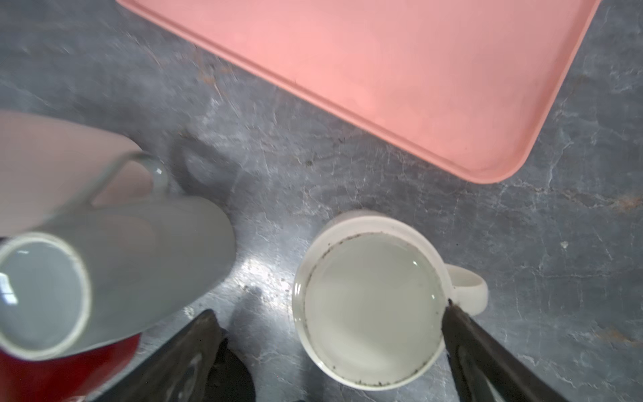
How far away does the spot at pixel x=424, y=358 sit from the point where this was shot?
A. 142 millimetres B. 101 millimetres
Answer:
B
Tell me how far into the scene the spot at pixel x=492, y=72 sits, measured from the camera.
A. 381 millimetres B. 185 millimetres
Answer:
B
Checking: how far is the spot at pixel x=369, y=89 from my camera right now?
A. 297 millimetres B. 122 millimetres C. 190 millimetres D. 79 millimetres
Answer:
C
The spot at pixel x=130, y=105 — depth?
A. 294 millimetres B. 205 millimetres
Answer:
B
i need the depth for the spot at pixel x=298, y=223
A. 107 millimetres B. 636 millimetres C. 352 millimetres D. 194 millimetres
Answer:
D
Checking: how far is the spot at pixel x=471, y=267 from my camera right now?
A. 272 millimetres B. 186 millimetres
Answer:
B
What depth would a depth sensor at the camera report for the spot at pixel x=286, y=350?
A. 379 millimetres B. 270 millimetres C. 138 millimetres D. 193 millimetres
Answer:
D
